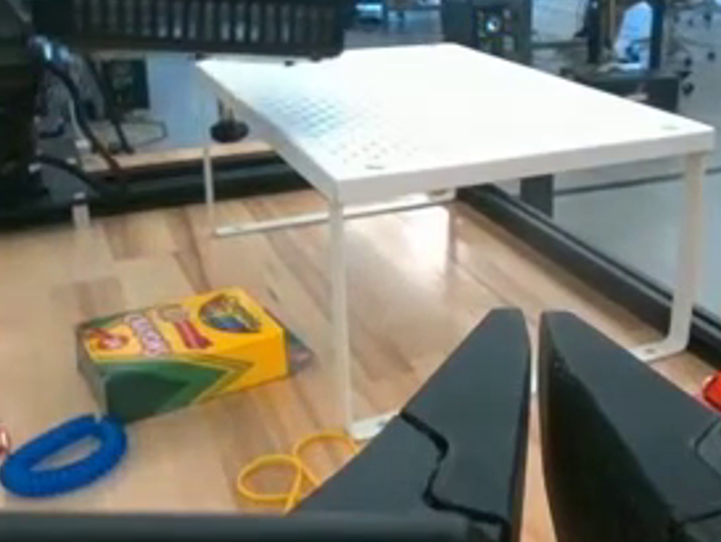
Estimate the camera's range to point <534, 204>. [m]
around 0.733 m
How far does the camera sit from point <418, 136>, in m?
around 0.444 m
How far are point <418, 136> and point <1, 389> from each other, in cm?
around 26.4 cm
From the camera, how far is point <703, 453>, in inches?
around 2.6 in
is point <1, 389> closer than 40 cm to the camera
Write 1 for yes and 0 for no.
0
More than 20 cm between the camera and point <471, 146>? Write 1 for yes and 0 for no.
1
